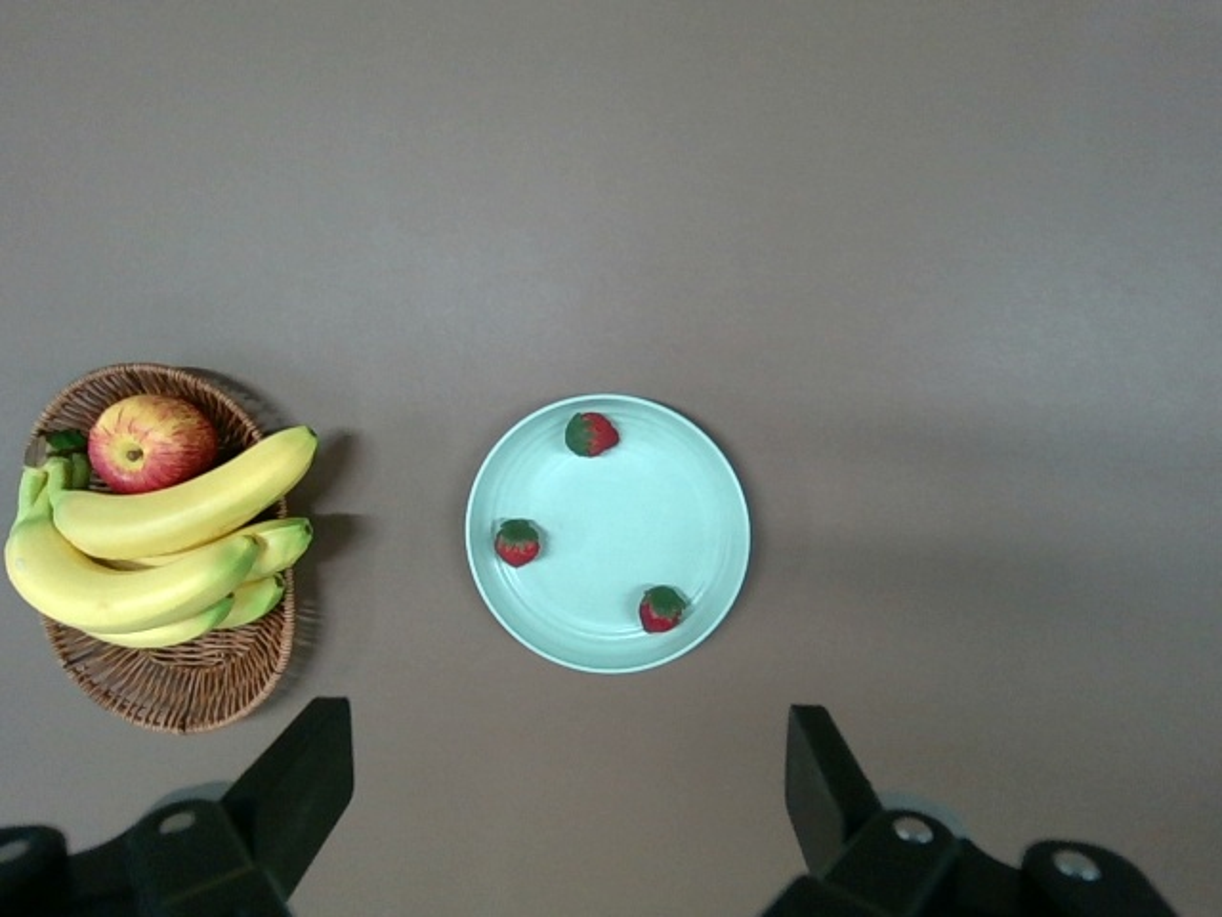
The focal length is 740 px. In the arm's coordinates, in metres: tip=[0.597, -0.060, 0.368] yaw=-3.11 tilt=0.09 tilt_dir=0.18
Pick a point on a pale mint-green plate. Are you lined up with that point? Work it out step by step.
Pale mint-green plate: pixel (646, 514)
Where the gripper would land: (651, 500)
Error right in the image ≈ -0.003 m
Error up in the image ≈ -0.010 m
Image right, in the arm's axes = (cos(yaw), sin(yaw)) = (cos(-3.11), sin(-3.11)) = (-1.000, -0.032)
Image up, in the arm's axes = (-sin(yaw), cos(yaw)) = (0.032, -1.000)
Move = error right × image right + error up × image up = -0.003 × (-1.000, -0.032) + (-0.010) × (0.032, -1.000) = (0.003, 0.010) m
New position = tip + move = (0.597, -0.060) + (0.003, 0.010) = (0.600, -0.050) m
Length of the move = √(0.003² + 0.010²) = 0.010 m
Lined up (within 0.02 m)? 0.010 < 0.02, so yes
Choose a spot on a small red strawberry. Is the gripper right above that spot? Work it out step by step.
Small red strawberry: pixel (592, 434)
Where the gripper would land: (651, 500)
Error right in the image ≈ -0.036 m
Error up in the image ≈ 0.049 m
Image right, in the arm's axes = (cos(yaw), sin(yaw)) = (cos(-3.11), sin(-3.11)) = (-1.000, -0.032)
Image up, in the arm's axes = (-sin(yaw), cos(yaw)) = (0.032, -1.000)
Move = error right × image right + error up × image up = -0.036 × (-1.000, -0.032) + 0.049 × (0.032, -1.000) = (0.038, -0.048) m
New position = tip + move = (0.597, -0.060) + (0.038, -0.048) = (0.635, -0.108) m
Length of the move = √(0.038² + (-0.048)²) = 0.061 m
Lined up (within 0.02 m)? 0.061 ≥ 0.02, so no
